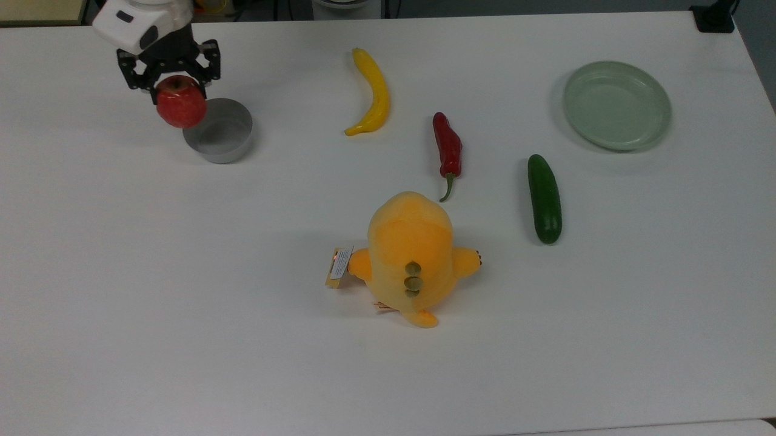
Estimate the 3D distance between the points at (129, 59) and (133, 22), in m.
0.123
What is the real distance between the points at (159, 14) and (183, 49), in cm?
8.6
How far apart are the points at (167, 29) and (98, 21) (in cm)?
7.8
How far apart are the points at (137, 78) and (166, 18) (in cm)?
16.9
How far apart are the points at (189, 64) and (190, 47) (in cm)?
4.0
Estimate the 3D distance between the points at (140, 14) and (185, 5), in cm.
5.7
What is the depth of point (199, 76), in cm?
83.2
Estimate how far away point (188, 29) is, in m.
0.740
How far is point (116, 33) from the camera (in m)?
0.658
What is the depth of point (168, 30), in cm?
69.5
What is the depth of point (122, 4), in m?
0.665
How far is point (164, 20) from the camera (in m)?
0.678
